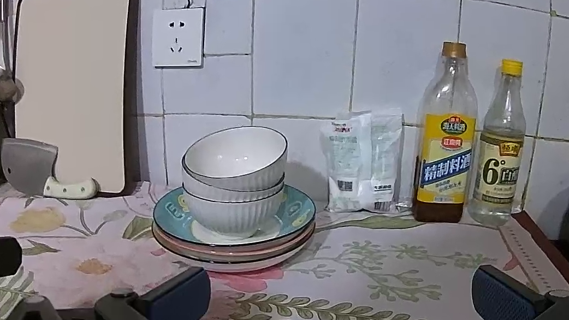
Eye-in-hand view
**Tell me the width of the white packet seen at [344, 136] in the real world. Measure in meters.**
0.063 meters.

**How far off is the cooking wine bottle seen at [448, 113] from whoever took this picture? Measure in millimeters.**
544 millimeters.

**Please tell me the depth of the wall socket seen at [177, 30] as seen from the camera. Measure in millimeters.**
565 millimeters.

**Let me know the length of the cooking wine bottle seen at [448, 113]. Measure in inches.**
10.2 inches.

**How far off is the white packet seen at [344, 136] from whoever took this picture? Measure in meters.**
0.586 meters.

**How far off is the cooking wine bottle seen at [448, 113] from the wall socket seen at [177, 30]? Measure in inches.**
16.7 inches.

